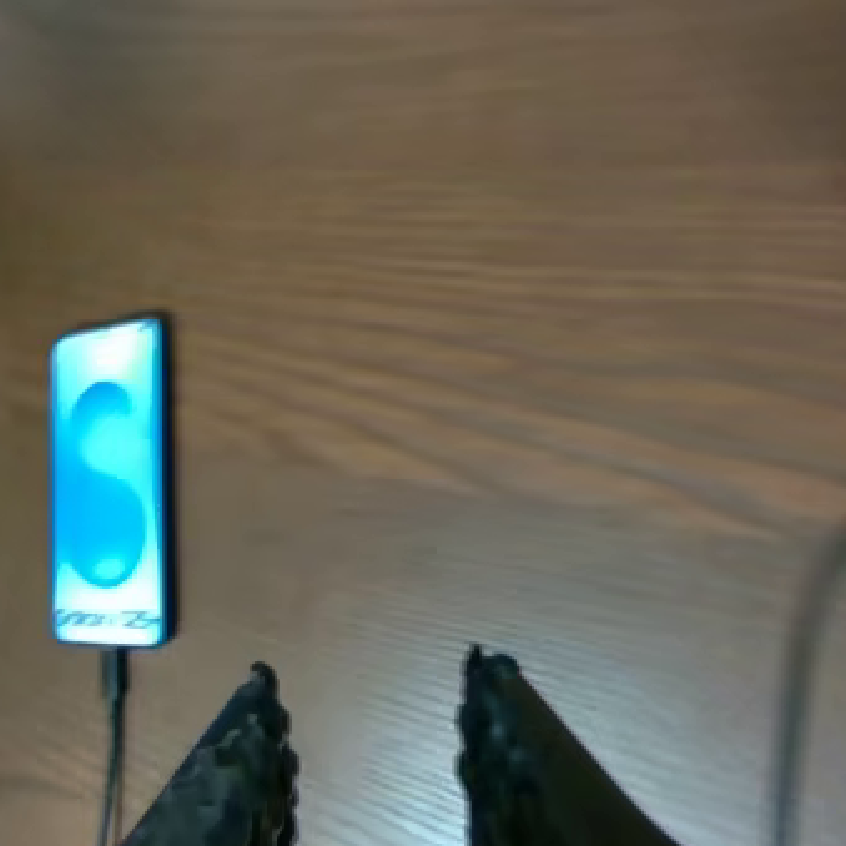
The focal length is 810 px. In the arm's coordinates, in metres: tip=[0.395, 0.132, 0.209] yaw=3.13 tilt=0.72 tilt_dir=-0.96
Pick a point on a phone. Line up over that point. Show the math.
Phone: pixel (116, 585)
Where the gripper would land: (632, 623)
Gap right in the picture ≈ -0.237 m
Gap up in the picture ≈ 0.008 m
Picture right, in the arm's axes = (cos(yaw), sin(yaw)) = (cos(3.13), sin(3.13)) = (-1.000, 0.012)
Picture up, in the arm's axes = (-sin(yaw), cos(yaw)) = (-0.012, -1.000)
Move = gap right × picture right + gap up × picture up = -0.237 × (-1.000, 0.012) + 0.008 × (-0.012, -1.000) = (0.237, -0.011) m
Goal = tip + move = (0.395, 0.132) + (0.237, -0.011) = (0.632, 0.121) m
Length of the move = √(0.237² + (-0.011)²) = 0.237 m
Lined up to begin with (within 0.02 m)? 0.237 ≥ 0.02, so no
